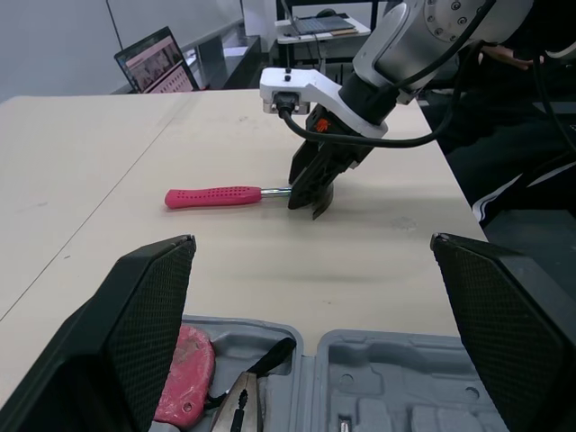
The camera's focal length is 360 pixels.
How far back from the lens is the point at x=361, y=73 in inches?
11.5
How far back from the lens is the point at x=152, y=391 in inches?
2.9
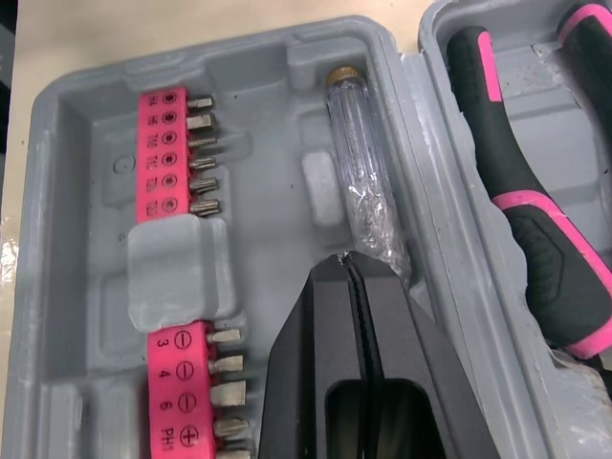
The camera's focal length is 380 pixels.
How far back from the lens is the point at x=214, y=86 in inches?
5.1
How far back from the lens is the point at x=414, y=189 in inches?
4.0
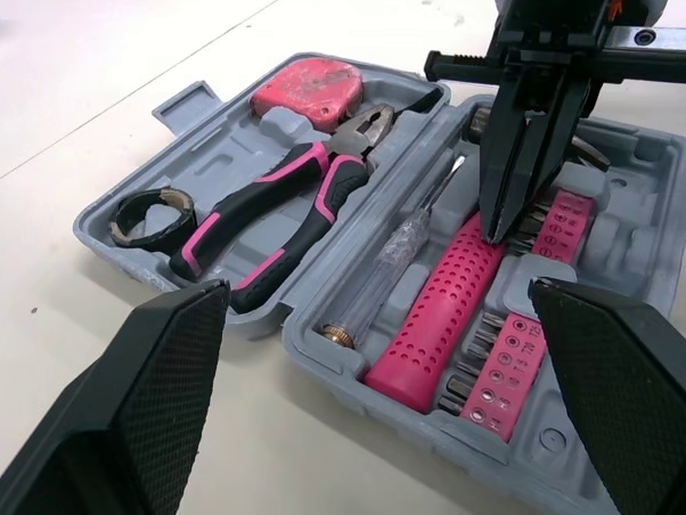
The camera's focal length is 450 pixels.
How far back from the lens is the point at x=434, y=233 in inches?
8.2
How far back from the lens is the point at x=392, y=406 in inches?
5.9
